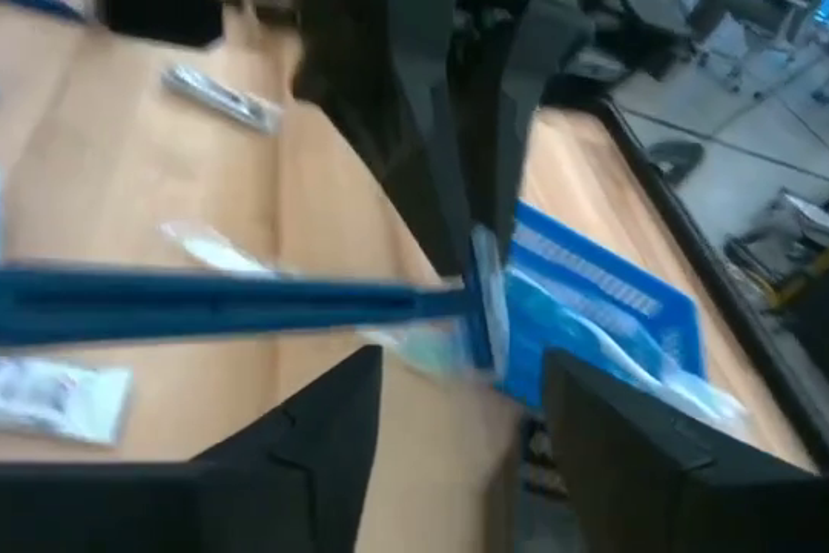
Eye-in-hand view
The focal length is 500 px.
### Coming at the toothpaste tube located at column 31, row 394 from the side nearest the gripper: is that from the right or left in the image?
right

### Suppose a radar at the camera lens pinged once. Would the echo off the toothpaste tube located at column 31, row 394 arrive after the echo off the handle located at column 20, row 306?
yes

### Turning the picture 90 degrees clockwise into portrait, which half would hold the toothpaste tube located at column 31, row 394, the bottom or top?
top

